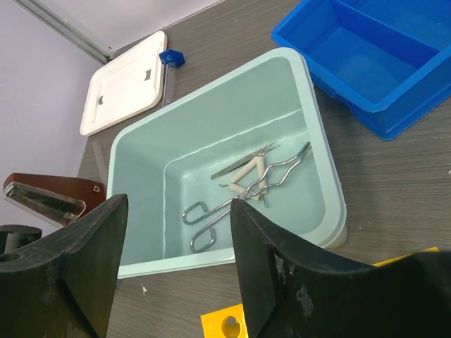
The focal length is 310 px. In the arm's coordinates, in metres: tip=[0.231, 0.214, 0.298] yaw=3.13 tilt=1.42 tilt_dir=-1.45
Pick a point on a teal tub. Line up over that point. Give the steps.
Teal tub: pixel (252, 109)
Spot straight below the gripper: (342, 275)
Offset right in the picture ≈ -0.043 m
Offset up in the picture ≈ 0.205 m
Picture right, in the arm's axes = (cos(yaw), sin(yaw)) = (cos(3.13), sin(3.13)) = (-1.000, 0.012)
Picture up, in the arm's axes = (-sin(yaw), cos(yaw)) = (-0.012, -1.000)
Move = offset right × picture right + offset up × picture up = -0.043 × (-1.000, 0.012) + 0.205 × (-0.012, -1.000) = (0.041, -0.206) m
Goal = tip + move = (0.231, 0.214) + (0.041, -0.206) = (0.272, 0.008) m
Distance to move = √(0.041² + (-0.206)²) = 0.210 m
Already lined up (within 0.02 m)? 0.210 ≥ 0.02, so no
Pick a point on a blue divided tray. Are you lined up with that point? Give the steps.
Blue divided tray: pixel (389, 51)
Spot straight below the gripper: (342, 275)
Offset right in the picture ≈ 0.120 m
Offset up in the picture ≈ 0.260 m
Picture right, in the arm's axes = (cos(yaw), sin(yaw)) = (cos(3.13), sin(3.13)) = (-1.000, 0.012)
Picture up, in the arm's axes = (-sin(yaw), cos(yaw)) = (-0.012, -1.000)
Move = offset right × picture right + offset up × picture up = 0.120 × (-1.000, 0.012) + 0.260 × (-0.012, -1.000) = (-0.123, -0.259) m
Goal = tip + move = (0.231, 0.214) + (-0.123, -0.259) = (0.108, -0.045) m
Distance to move = √((-0.123)² + (-0.259)²) = 0.287 m
Lined up (within 0.02 m)? 0.287 ≥ 0.02, so no
